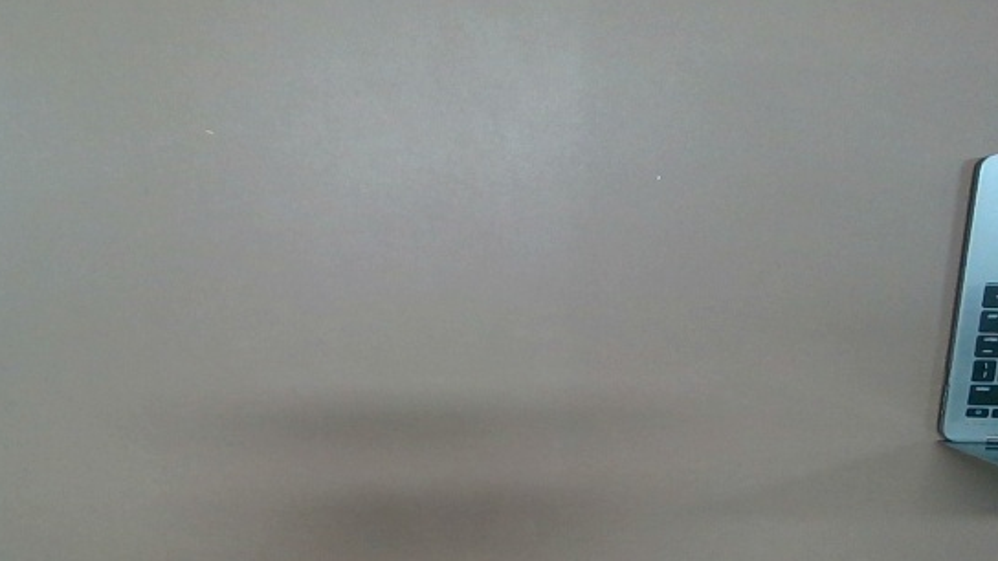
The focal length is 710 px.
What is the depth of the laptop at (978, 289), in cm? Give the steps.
Actual size ≈ 21.5 cm
Edge pixels: (978, 164), (978, 457)
Size in the image = 457 - 164 = 293 px
Distance = focal length × actual size / size in the image = 710 × 21.5 / 293 = 52.1 cm
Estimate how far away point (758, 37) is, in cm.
49.4
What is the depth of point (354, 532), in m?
0.562
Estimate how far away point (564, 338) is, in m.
0.533
